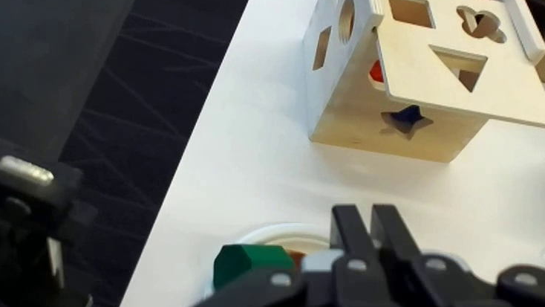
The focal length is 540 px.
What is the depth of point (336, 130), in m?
0.482
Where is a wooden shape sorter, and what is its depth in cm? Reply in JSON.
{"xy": [419, 11], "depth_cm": 43.6}
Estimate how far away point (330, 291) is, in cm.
12.5
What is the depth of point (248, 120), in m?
0.490
